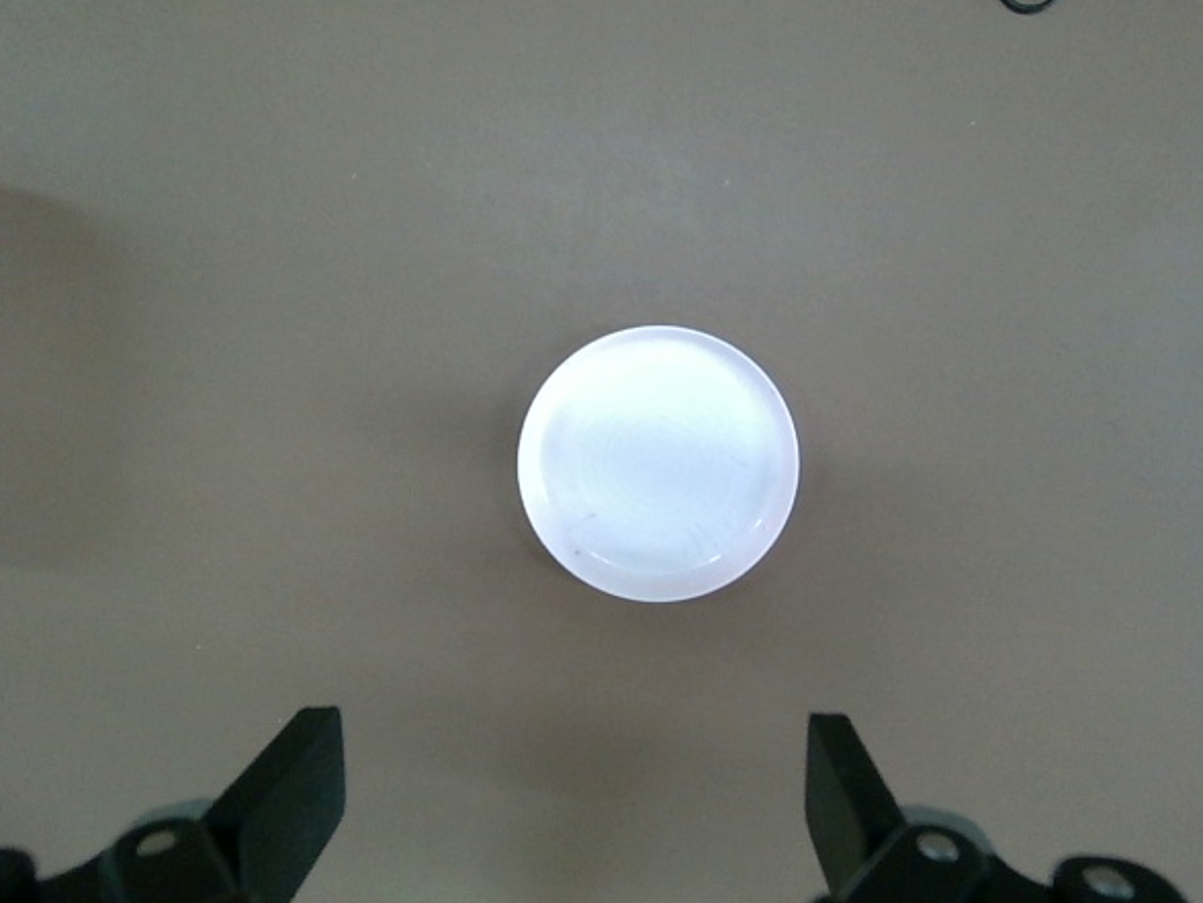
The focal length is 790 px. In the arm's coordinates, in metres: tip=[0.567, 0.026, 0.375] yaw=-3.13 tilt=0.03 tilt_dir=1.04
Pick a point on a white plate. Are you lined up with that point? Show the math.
White plate: at (659, 445)
Spot straight below the gripper: (622, 452)
Offset right in the image ≈ 0.025 m
Offset up in the image ≈ 0.005 m
Image right, in the arm's axes = (cos(yaw), sin(yaw)) = (cos(-3.13), sin(-3.13)) = (-1.000, -0.012)
Image up, in the arm's axes = (-sin(yaw), cos(yaw)) = (0.012, -1.000)
Move = offset right * image right + offset up * image up = 0.025 * (-1.000, -0.012) + 0.005 * (0.012, -1.000) = (-0.025, -0.005) m
Target = tip + move = (0.567, 0.026) + (-0.025, -0.005) = (0.542, 0.021) m
Distance to move = sqrt((-0.025)^2 + (-0.005)^2) = 0.025 m
Lined up (within 0.02 m)? 0.025 >= 0.02, so no
